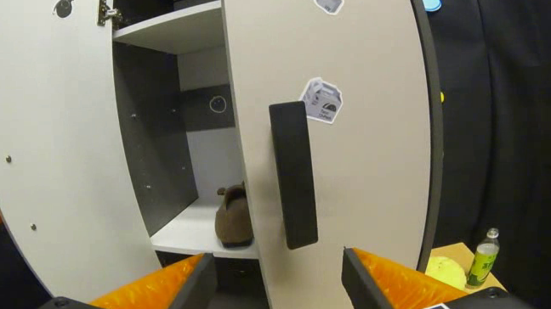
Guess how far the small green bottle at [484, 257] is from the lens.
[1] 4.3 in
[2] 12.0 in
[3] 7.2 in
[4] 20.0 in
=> [4] 20.0 in
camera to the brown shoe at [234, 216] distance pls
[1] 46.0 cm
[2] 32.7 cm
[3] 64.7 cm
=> [1] 46.0 cm
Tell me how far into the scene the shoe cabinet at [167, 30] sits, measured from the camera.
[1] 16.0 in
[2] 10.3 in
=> [1] 16.0 in
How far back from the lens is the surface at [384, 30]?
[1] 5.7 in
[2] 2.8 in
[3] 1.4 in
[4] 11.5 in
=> [4] 11.5 in
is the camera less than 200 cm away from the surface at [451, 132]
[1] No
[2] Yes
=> [2] Yes
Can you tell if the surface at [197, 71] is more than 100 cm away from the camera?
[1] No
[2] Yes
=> [1] No
